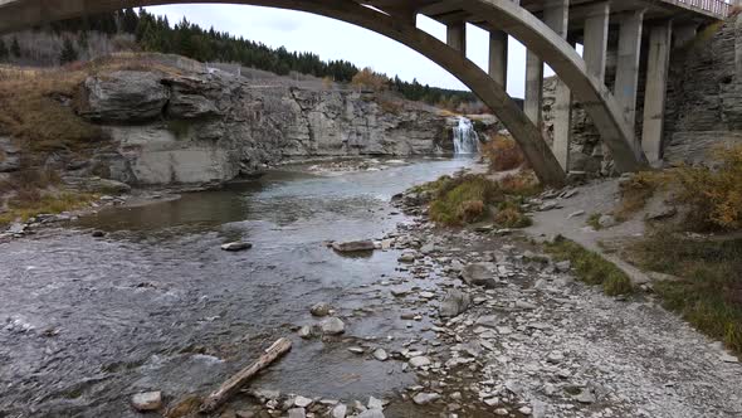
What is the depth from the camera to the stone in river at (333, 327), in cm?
647.7
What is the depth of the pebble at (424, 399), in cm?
467.4
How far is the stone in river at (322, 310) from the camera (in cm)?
712.1
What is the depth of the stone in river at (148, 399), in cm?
473.0
